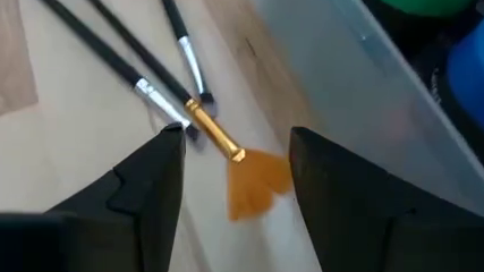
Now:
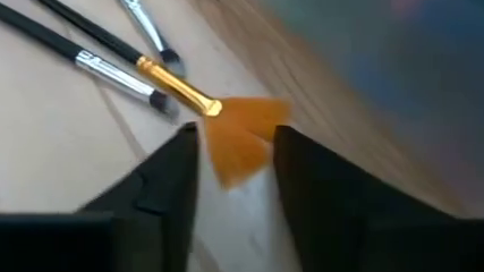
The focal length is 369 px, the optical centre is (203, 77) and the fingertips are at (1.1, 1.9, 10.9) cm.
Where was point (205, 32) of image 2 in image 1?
[240, 83]
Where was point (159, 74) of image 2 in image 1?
[201, 116]
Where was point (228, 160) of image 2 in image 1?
[240, 198]
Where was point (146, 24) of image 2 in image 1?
[194, 67]
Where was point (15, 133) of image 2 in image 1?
[80, 133]
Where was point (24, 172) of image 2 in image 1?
[82, 166]
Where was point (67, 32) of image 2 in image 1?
[132, 59]
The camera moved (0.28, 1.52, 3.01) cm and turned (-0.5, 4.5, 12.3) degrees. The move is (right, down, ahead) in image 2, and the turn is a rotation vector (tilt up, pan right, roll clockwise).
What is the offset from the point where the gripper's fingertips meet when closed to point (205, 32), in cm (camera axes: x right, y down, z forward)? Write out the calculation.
In image 1: (240, 83)
Lens distortion: small
Without the rotation = (240, 83) rotated by (0.5, -4.5, -12.3) degrees = (211, 75)
Shift in y = 75 - 32 = 43 px
Pixels from centre = 75 - 77 = -2 px
Depth = (focal length × move down - pixels from centre × move ahead) / shift = (369 × 1.52 - (-2) × 3.01) / 43 = (560.88 - (-6.02)) / 43 = 566.9 / 43 = 13.2 cm
Right of the camera = (x - centre x) × depth / focal length = (205 - 203) × 13.2 / 369 = 0.1 cm
Down from the camera = (y - centre y) × depth / focal length = (32 - 77) × 13.2 / 369 = -1.6 cm
Offset = (right, down, depth) - fingertips = (0.1, -1.6, 13.2) - (1.1, 1.9, 10.9) = (-1.0, -3.5, 2.3) cm
Between the fingers? no
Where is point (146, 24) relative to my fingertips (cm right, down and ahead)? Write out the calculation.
In image 1: (194, 67)
Lens distortion: small
Without the rotation = (194, 67) rotated by (0.5, -4.5, -12.3) degrees = (163, 69)
Shift in y = 69 - 24 = 45 px
Pixels from centre = 69 - 77 = -8 px
Depth = (focal length × move down - pixels from centre × move ahead) / shift = (369 × 1.52 - (-8) × 3.01) / 45 = (560.88 - (-24.08)) / 45 = 584.96 / 45 = 13.0 cm
Right of the camera = (x - centre x) × depth / focal length = (146 - 203) × 13.0 / 369 = -2.0 cm
Down from the camera = (y - centre y) × depth / focal length = (24 - 77) × 13.0 / 369 = -1.9 cm
Offset = (right, down, depth) - fingertips = (-2.0, -1.9, 13.0) - (1.1, 1.9, 10.9) = (-3.1, -3.8, 2.1) cm
Between the fingers? no
